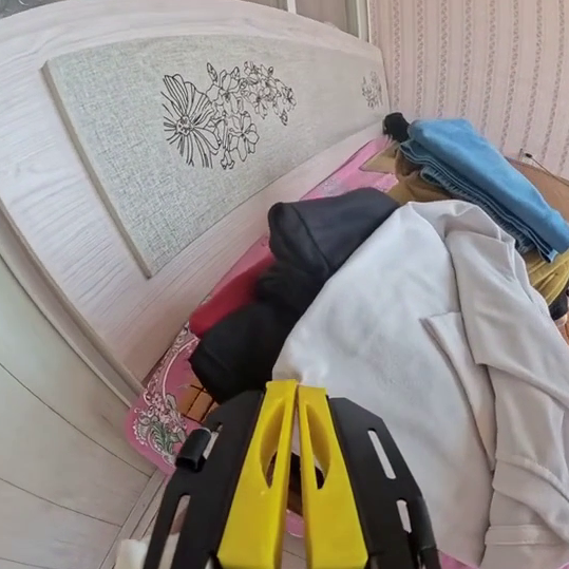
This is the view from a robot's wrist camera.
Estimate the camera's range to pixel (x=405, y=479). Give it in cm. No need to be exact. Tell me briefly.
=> From where the picture was taken, pixel (x=405, y=479) is about 6 centimetres away.
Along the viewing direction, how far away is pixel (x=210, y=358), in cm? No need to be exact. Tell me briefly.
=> The estimated depth of pixel (x=210, y=358) from the camera is 21 centimetres.
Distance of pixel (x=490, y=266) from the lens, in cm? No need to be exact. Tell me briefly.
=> The camera is separated from pixel (x=490, y=266) by 25 centimetres.
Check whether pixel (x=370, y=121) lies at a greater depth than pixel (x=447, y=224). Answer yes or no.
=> yes
